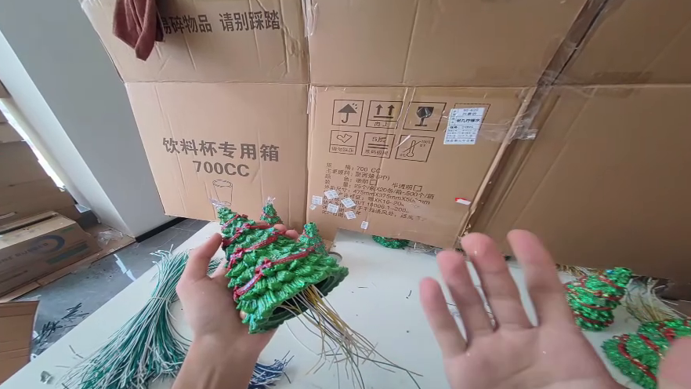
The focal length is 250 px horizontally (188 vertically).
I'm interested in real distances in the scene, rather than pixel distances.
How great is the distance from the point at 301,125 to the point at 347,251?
437 millimetres

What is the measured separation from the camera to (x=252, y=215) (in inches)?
27.30

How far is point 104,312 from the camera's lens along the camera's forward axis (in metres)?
0.417

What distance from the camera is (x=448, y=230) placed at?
1.978 feet

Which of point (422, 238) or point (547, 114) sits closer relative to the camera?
point (547, 114)

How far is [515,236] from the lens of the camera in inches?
7.48

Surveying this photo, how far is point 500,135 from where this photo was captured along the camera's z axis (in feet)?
1.555

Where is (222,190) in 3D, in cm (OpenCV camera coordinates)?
(-34.8, -1.5, 65.9)

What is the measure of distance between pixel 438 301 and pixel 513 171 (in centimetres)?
46.1

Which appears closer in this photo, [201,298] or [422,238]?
[201,298]

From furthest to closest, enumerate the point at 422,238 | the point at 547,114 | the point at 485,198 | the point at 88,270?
the point at 88,270 > the point at 422,238 > the point at 485,198 > the point at 547,114

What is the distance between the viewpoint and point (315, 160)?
22.93 inches

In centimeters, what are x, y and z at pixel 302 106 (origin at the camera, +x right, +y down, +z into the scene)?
(-9.3, -24.9, 52.0)

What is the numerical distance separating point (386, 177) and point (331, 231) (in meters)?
0.255

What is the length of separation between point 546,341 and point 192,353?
0.836 ft

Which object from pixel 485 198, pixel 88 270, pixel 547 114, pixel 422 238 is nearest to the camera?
pixel 547 114

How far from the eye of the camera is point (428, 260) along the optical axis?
2.260ft

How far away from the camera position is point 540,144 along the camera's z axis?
48.6 cm

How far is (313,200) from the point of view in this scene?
645 millimetres

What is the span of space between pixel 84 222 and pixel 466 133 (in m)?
2.373

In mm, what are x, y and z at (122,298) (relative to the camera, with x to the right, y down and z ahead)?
(-457, 281, 449)

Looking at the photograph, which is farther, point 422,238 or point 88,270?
point 88,270

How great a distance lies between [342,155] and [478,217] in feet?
1.149
